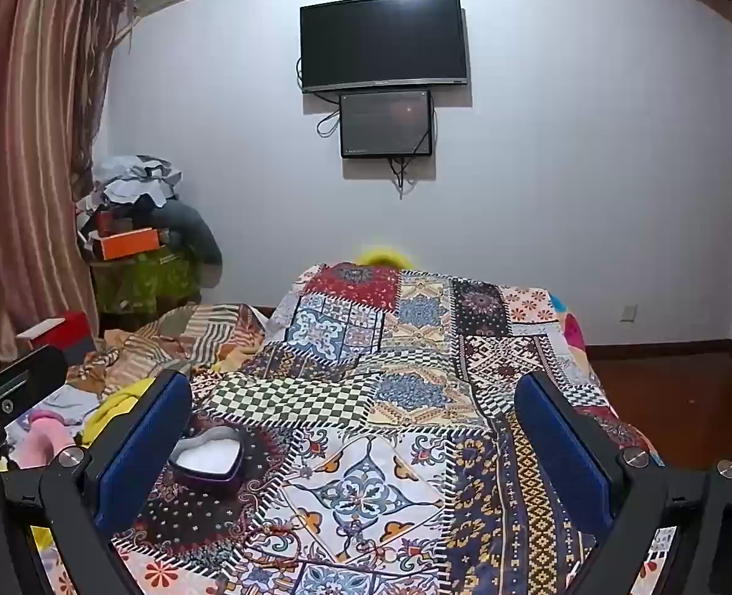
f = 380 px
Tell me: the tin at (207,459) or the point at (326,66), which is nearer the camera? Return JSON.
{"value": "tin at (207,459)"}
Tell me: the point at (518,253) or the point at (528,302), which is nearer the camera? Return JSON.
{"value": "point at (528,302)"}
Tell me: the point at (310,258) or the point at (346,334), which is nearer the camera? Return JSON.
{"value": "point at (346,334)"}
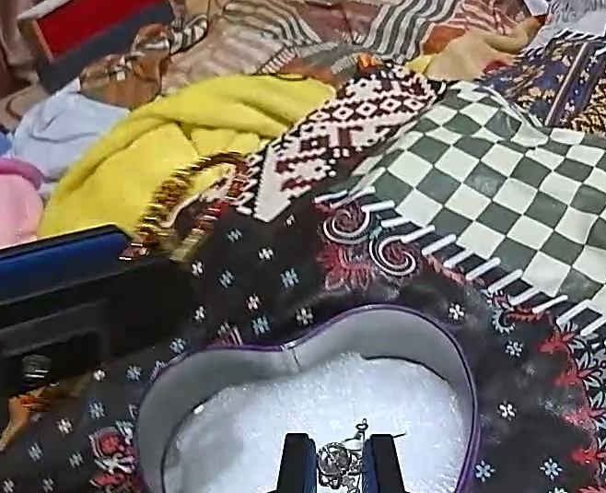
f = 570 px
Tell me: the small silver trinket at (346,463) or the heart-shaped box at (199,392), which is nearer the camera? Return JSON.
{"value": "small silver trinket"}
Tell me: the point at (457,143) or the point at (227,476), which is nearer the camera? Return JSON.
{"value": "point at (227,476)"}
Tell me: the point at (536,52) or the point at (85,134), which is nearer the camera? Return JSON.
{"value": "point at (536,52)"}
